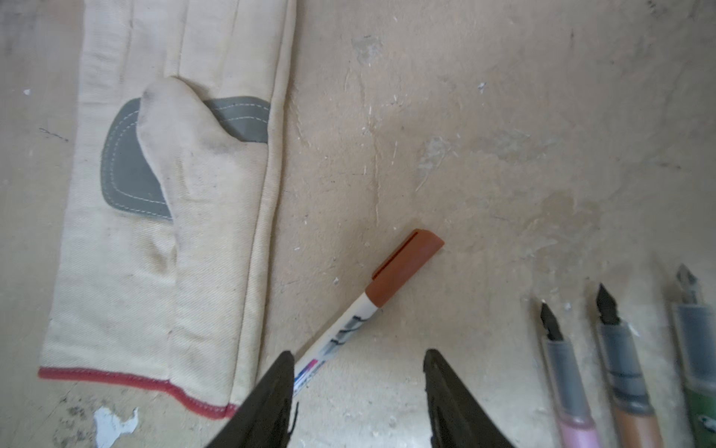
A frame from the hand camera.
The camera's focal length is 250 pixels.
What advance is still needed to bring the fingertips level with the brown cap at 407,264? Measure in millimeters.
34 mm.
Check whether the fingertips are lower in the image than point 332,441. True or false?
False.
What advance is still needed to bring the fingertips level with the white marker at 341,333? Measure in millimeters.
21 mm.
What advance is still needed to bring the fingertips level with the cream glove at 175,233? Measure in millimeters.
56 mm.
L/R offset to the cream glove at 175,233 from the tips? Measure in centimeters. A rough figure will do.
Left: 9 cm.
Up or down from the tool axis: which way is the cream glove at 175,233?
Up.
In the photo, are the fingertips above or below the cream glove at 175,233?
Below.
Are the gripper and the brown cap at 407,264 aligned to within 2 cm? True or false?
False.
